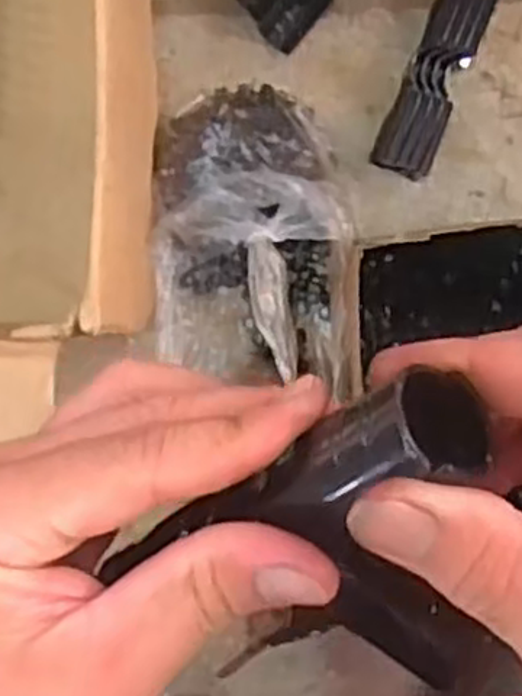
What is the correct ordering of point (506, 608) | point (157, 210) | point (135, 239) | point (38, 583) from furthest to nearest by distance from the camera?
point (157, 210)
point (135, 239)
point (38, 583)
point (506, 608)

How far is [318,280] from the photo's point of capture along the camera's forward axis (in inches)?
24.69

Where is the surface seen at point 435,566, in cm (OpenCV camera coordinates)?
(3.9, 4.8, 21.7)

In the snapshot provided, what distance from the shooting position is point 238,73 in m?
0.63

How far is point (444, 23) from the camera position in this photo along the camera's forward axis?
0.60 m

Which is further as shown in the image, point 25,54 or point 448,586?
point 25,54

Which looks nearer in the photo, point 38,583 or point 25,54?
point 38,583

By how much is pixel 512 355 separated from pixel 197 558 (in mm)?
90

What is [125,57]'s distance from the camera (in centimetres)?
52.4

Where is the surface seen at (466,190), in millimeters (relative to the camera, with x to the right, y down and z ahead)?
(136, -105, 632)

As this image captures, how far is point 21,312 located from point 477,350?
44.4 cm

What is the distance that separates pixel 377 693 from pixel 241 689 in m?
0.09

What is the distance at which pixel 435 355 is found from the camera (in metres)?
0.24

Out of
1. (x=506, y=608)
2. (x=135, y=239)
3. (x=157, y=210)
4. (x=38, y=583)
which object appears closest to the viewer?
(x=506, y=608)

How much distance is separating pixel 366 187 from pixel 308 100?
6.9 cm

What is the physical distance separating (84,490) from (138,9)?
39.7 cm

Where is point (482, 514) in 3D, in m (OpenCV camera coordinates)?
(0.049, 0.037, 0.216)

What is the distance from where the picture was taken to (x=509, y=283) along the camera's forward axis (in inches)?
23.65

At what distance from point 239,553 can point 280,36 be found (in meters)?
0.46

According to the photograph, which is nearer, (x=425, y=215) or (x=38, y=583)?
(x=38, y=583)

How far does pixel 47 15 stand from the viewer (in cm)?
62.6

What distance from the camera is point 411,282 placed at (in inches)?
24.16

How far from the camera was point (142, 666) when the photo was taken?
232 millimetres
